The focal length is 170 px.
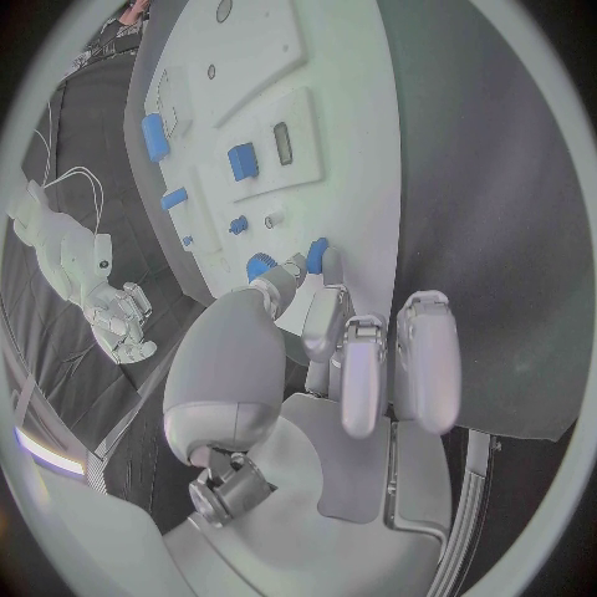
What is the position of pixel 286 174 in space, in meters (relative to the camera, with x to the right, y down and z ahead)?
(-0.011, -0.077, 0.114)

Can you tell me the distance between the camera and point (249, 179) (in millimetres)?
135

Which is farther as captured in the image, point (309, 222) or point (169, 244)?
point (169, 244)

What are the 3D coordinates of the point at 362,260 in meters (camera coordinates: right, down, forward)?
(0.049, -0.026, 0.127)

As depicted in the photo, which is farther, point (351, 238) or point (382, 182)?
point (351, 238)

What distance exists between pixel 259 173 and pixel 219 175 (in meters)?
0.07

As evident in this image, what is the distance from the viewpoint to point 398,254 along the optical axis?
0.371 ft

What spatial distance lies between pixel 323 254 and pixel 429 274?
0.275ft

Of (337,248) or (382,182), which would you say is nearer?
(382,182)

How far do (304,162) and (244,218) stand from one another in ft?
0.32

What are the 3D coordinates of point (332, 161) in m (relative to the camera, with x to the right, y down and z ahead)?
(0.021, -0.076, 0.098)

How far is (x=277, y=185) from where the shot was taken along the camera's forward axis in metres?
0.12

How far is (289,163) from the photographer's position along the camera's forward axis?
0.11m

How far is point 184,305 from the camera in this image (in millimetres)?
1123

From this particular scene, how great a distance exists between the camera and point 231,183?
5.88 inches

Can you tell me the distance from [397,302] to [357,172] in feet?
0.30

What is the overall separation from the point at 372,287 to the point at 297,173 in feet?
0.31

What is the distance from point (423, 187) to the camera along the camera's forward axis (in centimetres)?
8.0

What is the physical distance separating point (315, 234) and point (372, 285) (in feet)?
0.20

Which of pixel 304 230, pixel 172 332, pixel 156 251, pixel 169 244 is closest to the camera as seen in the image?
pixel 304 230

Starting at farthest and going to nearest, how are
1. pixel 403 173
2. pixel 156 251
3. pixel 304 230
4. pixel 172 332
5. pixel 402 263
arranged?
pixel 172 332 → pixel 156 251 → pixel 304 230 → pixel 402 263 → pixel 403 173

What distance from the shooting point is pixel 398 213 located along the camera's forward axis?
0.09 metres

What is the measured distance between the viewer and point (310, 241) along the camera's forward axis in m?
0.15
